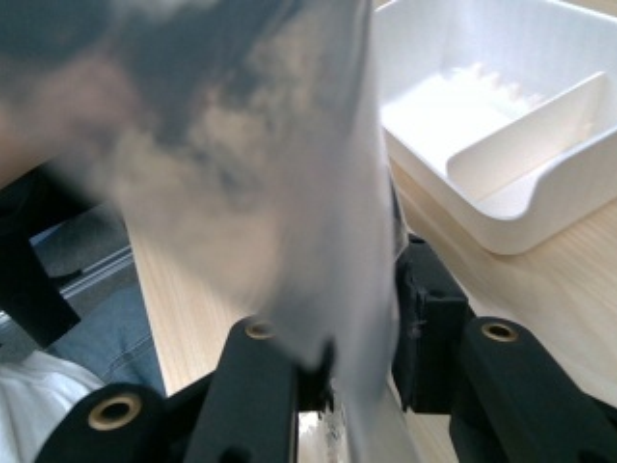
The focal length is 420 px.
Query: Let me know the depth of pixel (484, 290). [inches] Leave out the unit.
Result: 10.6
Query: Along the viewing direction, how far away is pixel (614, 332) in inches? Leave out the unit.
Result: 9.1
Query: Along the viewing direction, how far away is pixel (232, 363) in inches? Leave out the unit.
Result: 2.4
Query: how far pixel (107, 307) from pixel (575, 103)
[inches] Leave out the unit.
Result: 19.1
Query: depth of pixel (575, 103)
[inches] Leave out the unit.
Result: 11.2
Query: Quick one: depth of pixel (394, 141) in inches? Leave out the unit.
Result: 12.7
Query: What's the z-distance of pixel (107, 307) from the camera in inches? Leave out the unit.
Result: 18.6
Query: Say the depth of pixel (74, 315). [inches] Leave out the unit.
Result: 23.1
